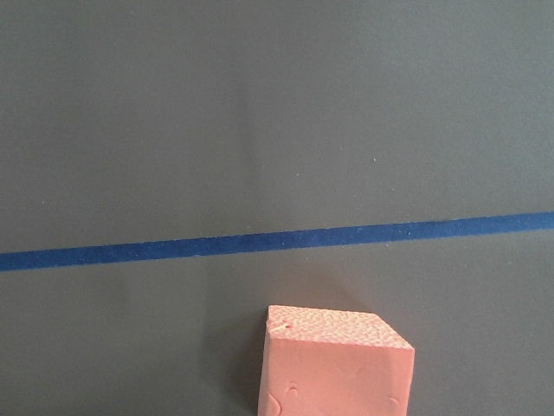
<question>Depth reading at the spot at (521, 42)? Give it in inches. Use a full sentence.</question>
<answer>Looking through the camera, the spot at (521, 42) is about 9.0 inches away.</answer>
<question>Camera distance of the spot at (417, 333)? Give it in inches. Use a full sentence.</question>
<answer>The distance between the lens and the spot at (417, 333) is 8.8 inches.</answer>
<question>Measure the straight-line distance from the spot at (547, 114) to the spot at (417, 333). Give it in inches. Use a full sentence.</question>
<answer>distance from the spot at (547, 114) to the spot at (417, 333) is roughly 5.7 inches</answer>
<question>Please report the distance between the lens and the spot at (547, 114). Give it in inches. Use a full sentence.</question>
<answer>The camera sees the spot at (547, 114) at a depth of 9.0 inches.</answer>
<question>How far apart, point to point, are the spot at (521, 42) and the spot at (93, 172)? Give it in inches. Use a full sentence.</question>
<answer>The spot at (521, 42) and the spot at (93, 172) are 9.9 inches apart.</answer>
<question>Under 20 inches from the camera, the spot at (520, 280)?</question>
<answer>yep</answer>
